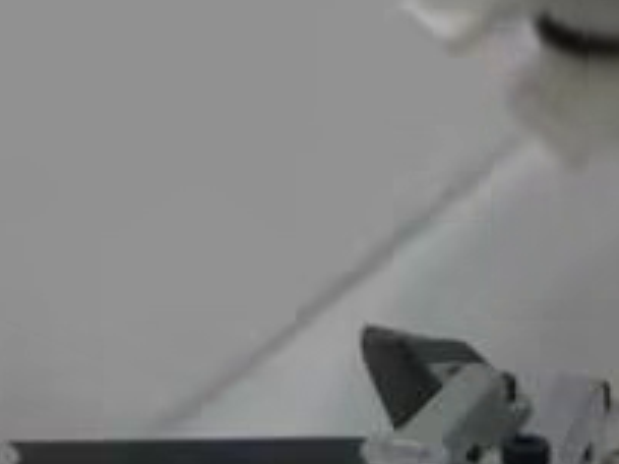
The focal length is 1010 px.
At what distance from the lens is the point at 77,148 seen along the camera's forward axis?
0.677 meters

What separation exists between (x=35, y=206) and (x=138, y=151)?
84 mm

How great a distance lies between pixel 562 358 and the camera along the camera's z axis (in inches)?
20.39

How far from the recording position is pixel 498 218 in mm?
661

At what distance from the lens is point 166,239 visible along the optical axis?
0.709m

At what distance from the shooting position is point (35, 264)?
0.702 m

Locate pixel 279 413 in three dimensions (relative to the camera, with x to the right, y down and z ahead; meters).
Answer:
(-0.023, 0.114, 0.664)

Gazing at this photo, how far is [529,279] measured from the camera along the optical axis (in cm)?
59.0

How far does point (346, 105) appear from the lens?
0.693 metres

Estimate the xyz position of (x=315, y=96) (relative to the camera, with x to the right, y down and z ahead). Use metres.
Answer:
(0.002, -0.092, 0.688)

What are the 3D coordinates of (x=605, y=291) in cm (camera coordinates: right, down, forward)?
(14.1, 2.7, 53.5)

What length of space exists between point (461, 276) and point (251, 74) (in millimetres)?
186

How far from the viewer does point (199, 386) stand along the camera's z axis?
0.750m

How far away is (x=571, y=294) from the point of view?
55.2cm
